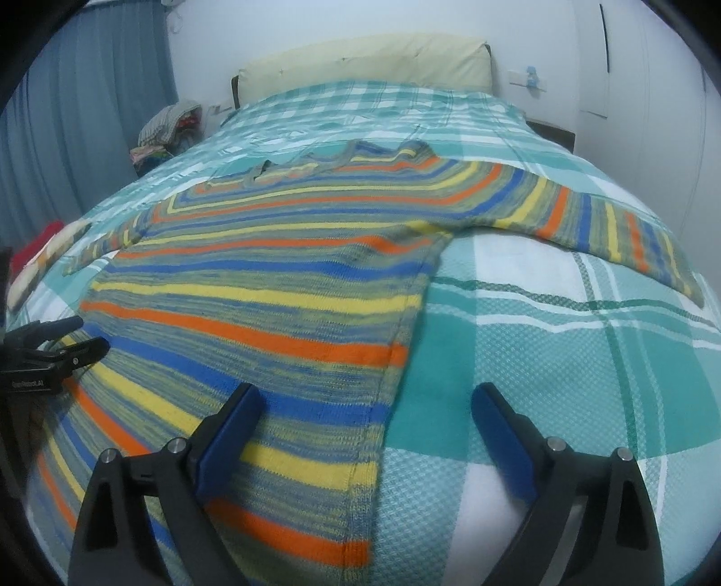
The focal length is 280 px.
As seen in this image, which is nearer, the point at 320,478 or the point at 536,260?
the point at 320,478

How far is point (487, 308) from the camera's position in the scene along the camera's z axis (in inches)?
5.01

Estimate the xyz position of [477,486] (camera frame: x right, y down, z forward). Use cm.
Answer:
(3.7, 5.8, 7.2)

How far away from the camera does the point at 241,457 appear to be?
85 mm

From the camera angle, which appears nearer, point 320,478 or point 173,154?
point 320,478

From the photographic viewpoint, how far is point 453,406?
0.311ft

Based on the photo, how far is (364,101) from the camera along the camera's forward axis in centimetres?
105.1

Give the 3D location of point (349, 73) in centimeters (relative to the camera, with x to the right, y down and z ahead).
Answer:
(-7.8, -131.2, 112.2)

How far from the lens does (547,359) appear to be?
10.1 cm

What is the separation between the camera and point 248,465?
0.272 feet

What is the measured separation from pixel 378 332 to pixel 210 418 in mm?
77

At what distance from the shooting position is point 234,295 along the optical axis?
15.1cm

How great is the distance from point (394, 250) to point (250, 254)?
0.101 metres

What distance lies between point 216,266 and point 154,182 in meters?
0.785

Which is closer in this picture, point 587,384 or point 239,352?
point 587,384

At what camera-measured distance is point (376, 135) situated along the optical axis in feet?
1.368

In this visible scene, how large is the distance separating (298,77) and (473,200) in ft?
5.561
